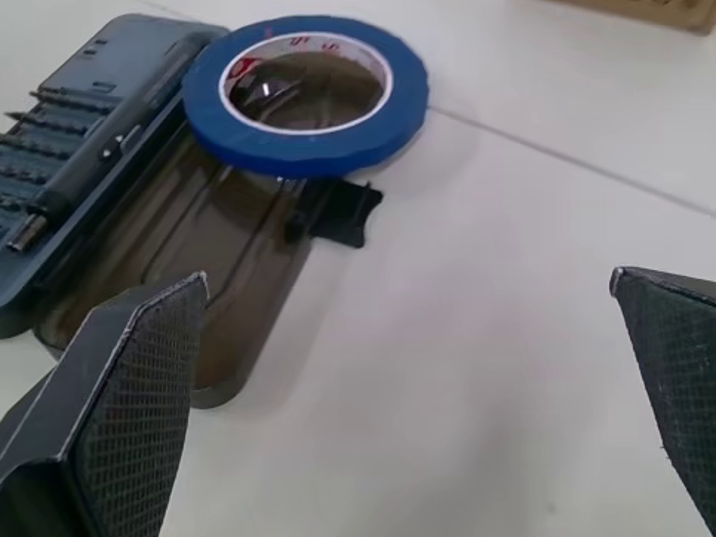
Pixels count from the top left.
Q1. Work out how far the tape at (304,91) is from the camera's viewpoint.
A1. 28.0 cm

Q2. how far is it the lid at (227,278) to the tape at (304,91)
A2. 11.0 cm

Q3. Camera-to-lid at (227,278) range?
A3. 22.0 cm

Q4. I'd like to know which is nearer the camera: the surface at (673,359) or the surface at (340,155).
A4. the surface at (673,359)

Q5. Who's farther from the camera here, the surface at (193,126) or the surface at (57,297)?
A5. the surface at (193,126)

